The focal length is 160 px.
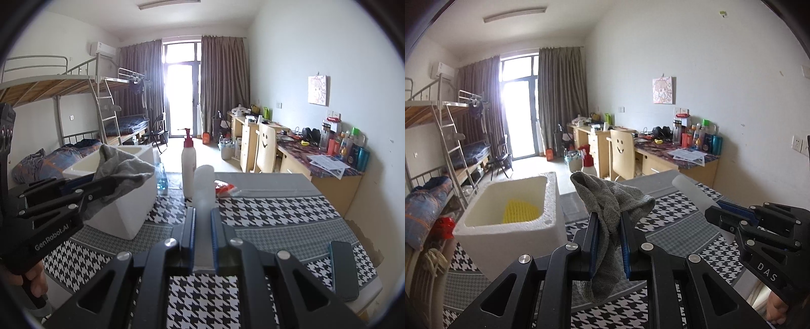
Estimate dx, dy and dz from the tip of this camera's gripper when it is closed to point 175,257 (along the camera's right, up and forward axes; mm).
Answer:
(-15, -7, -59)

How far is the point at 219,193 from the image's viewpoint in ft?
1.44

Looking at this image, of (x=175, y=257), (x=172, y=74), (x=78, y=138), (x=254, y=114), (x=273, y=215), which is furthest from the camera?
(x=172, y=74)

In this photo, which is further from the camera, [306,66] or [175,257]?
[306,66]

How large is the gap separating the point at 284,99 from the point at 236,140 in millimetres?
1083

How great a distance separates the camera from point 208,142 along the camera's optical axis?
3438mm

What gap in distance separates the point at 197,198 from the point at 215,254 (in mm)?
57

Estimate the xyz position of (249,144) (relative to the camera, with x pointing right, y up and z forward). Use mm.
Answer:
(562, 341, 1811)

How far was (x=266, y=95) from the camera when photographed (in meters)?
2.35

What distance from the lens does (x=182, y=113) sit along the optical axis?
3693 millimetres

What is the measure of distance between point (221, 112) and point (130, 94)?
238.2cm

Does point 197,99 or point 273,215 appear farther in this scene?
point 197,99

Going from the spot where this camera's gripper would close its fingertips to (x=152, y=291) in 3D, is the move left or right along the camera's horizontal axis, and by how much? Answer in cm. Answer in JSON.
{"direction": "left", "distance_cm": 2.1}

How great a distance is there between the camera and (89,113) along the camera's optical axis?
240.7 cm

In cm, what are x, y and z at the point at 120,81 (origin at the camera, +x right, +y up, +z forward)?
(-136.9, 151.5, 199.7)

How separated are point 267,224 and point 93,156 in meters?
0.47

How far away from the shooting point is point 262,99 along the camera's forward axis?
99.73 inches

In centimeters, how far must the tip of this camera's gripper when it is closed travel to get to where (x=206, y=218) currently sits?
1.4

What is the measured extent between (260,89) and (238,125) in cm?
96.2

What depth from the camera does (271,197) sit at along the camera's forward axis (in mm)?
439

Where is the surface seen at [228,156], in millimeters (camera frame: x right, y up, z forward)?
(444, 264, 2677)

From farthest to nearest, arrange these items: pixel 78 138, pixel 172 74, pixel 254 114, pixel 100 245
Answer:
pixel 172 74
pixel 254 114
pixel 78 138
pixel 100 245

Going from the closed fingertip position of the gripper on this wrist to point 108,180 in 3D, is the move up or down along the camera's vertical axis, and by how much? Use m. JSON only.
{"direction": "up", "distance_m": 0.029}

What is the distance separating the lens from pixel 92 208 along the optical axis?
133mm

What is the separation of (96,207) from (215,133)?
10.928ft

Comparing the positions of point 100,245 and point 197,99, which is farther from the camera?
point 197,99

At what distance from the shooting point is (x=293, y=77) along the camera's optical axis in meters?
1.40
